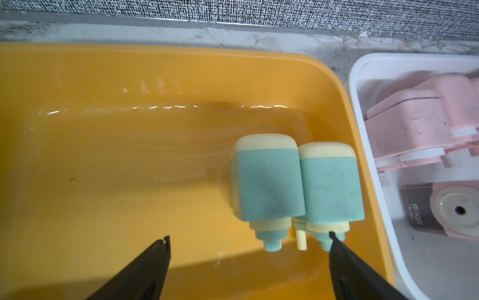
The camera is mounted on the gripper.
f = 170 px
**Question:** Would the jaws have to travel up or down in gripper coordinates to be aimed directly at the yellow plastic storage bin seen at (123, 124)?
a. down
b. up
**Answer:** b

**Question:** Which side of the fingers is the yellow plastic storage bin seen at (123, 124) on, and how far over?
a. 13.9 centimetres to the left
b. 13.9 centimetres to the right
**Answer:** a

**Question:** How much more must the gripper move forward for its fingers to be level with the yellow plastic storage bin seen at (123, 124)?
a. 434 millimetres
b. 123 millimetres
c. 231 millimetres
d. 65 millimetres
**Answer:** b

